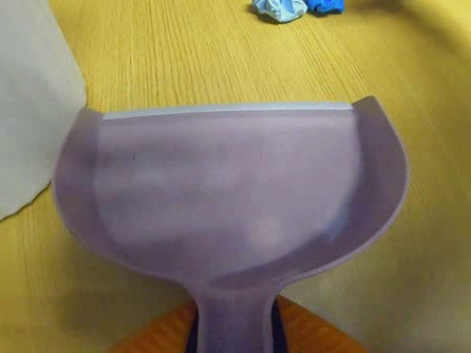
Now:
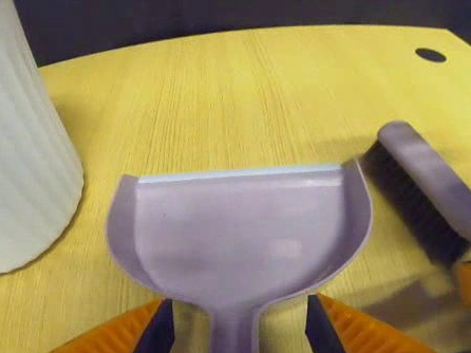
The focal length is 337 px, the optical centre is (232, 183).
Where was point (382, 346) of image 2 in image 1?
on the gripper
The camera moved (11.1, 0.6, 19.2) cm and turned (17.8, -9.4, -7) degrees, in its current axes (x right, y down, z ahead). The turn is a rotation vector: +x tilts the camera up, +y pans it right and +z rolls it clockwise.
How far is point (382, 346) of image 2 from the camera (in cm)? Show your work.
Same point in image 1: it moves with the camera, so can't triangulate
Depth ≈ 9.3 cm
